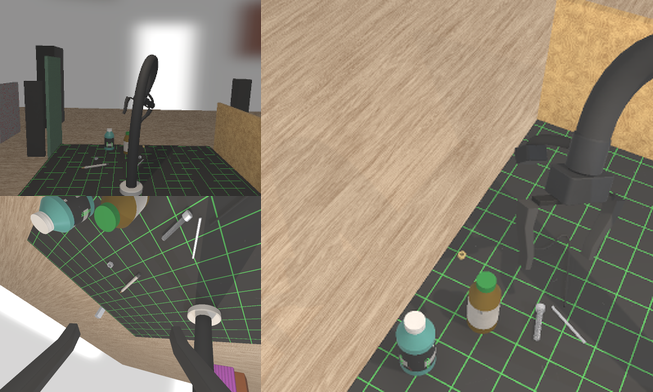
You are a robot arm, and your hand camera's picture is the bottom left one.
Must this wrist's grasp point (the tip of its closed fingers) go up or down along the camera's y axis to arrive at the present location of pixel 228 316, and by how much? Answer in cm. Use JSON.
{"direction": "down", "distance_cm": 2.7}

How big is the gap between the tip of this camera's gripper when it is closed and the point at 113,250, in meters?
0.26

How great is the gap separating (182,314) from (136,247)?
0.28 meters

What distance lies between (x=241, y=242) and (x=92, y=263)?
36.9 cm

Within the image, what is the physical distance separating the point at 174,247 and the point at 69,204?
215mm

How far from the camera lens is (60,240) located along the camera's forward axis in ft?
1.26

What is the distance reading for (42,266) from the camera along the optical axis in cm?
181.1

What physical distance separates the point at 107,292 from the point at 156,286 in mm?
208

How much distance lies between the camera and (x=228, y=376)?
1961 mm

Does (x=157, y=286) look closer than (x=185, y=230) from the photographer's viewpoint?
No

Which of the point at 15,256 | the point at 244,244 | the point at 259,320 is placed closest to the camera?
the point at 244,244

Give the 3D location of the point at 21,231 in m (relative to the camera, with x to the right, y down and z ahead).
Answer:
(-1.198, -0.695, 1.391)

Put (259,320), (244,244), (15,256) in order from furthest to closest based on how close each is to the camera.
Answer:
(15,256) → (259,320) → (244,244)

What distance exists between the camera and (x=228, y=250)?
24.2 cm

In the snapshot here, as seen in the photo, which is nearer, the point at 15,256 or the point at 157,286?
the point at 157,286

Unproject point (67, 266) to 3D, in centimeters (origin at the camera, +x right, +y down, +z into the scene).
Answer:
(-23.5, -10.3, 47.2)

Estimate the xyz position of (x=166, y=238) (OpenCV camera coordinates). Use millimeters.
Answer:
(72, -113, 256)

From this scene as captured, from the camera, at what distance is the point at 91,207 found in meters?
0.26

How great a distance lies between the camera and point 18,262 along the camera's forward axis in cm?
196.5

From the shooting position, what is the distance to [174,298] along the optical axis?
1.296 ft

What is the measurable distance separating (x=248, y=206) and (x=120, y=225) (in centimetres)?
19.5

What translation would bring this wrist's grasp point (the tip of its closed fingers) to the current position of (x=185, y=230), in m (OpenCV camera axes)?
(0.113, -0.161, 0.108)

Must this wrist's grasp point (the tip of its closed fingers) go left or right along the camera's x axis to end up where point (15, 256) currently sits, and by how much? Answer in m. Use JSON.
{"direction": "left", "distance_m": 1.666}

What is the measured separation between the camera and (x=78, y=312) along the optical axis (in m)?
2.71

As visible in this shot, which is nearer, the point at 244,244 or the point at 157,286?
the point at 244,244

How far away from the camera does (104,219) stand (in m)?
0.16

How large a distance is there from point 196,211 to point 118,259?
21.1 cm
